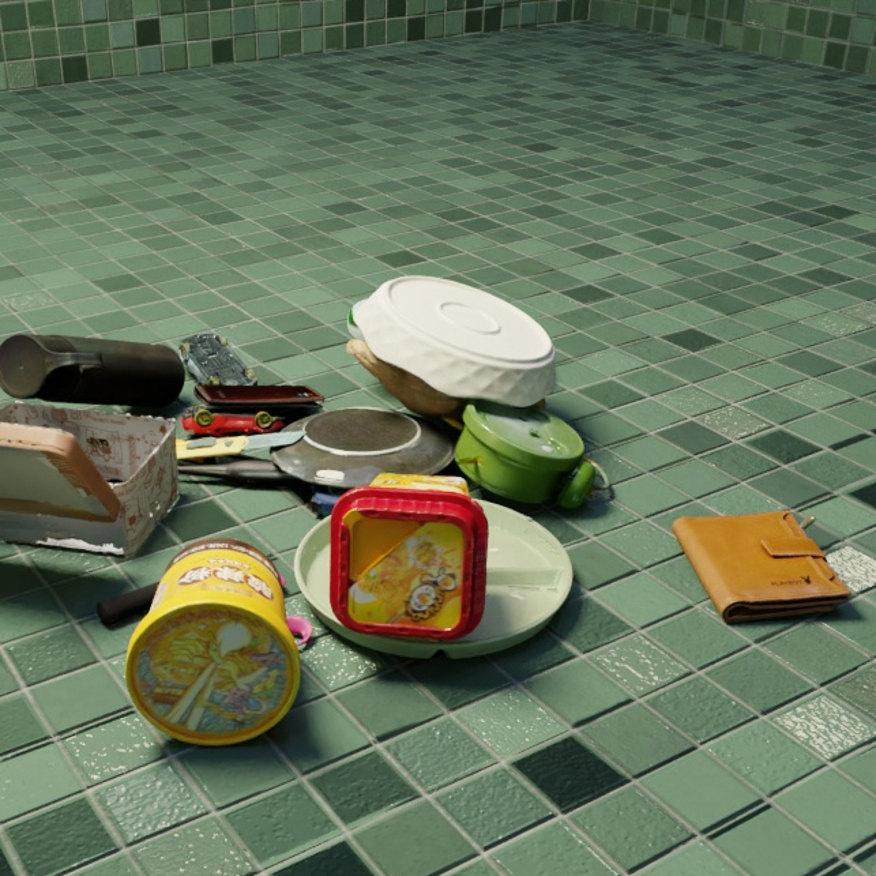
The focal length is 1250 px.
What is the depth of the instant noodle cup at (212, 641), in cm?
89.4
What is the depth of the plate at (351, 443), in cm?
119.6
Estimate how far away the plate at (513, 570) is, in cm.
103.7
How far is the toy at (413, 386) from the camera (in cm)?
126.0
